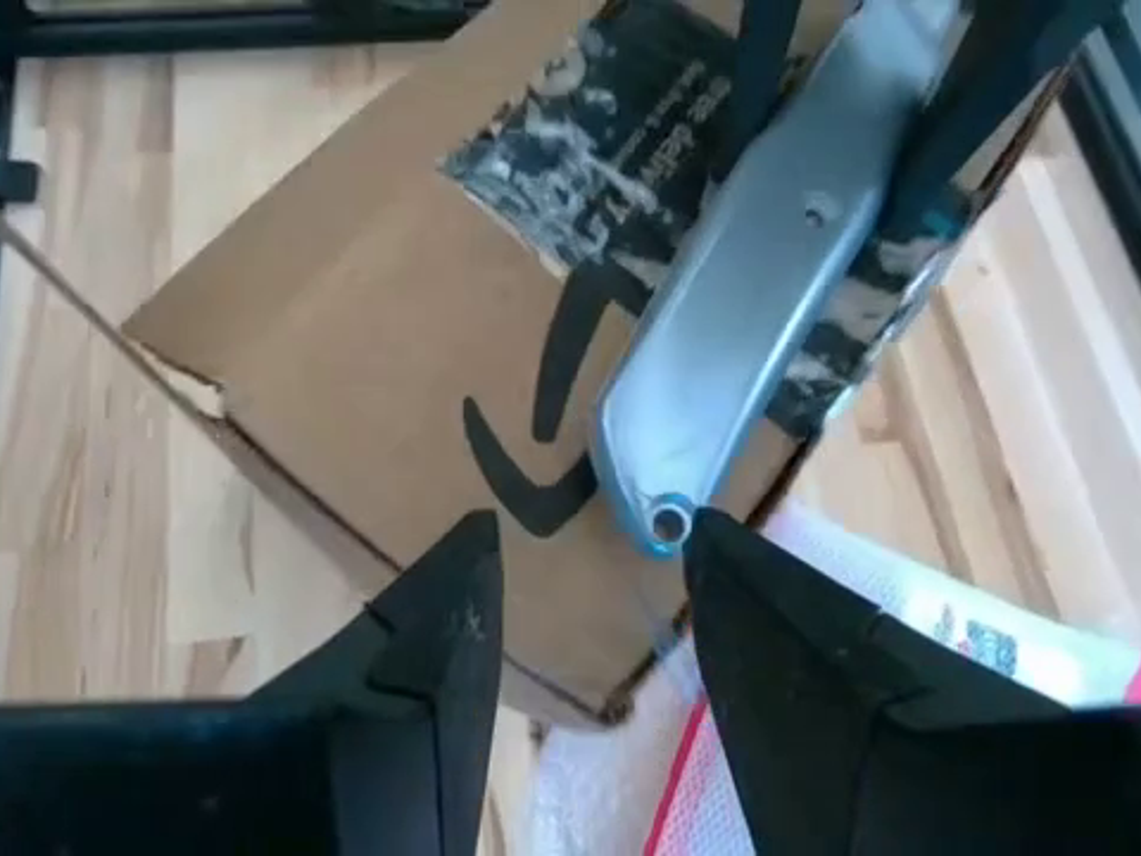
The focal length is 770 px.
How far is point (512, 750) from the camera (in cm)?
38.4
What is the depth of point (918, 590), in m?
0.395
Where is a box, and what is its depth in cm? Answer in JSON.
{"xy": [400, 312], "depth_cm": 15.7}
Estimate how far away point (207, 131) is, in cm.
48.9
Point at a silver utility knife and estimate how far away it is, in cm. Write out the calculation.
Location: (785, 224)
Opposite edges: (697, 228), (821, 302)
Apparent size = √((821 - 697)² + (302 - 228)²) = 144 px
Real size ≈ 2.7 cm
Distance = focal length · real size / apparent size = 770 · 2.7 / 144 = 14.4 cm
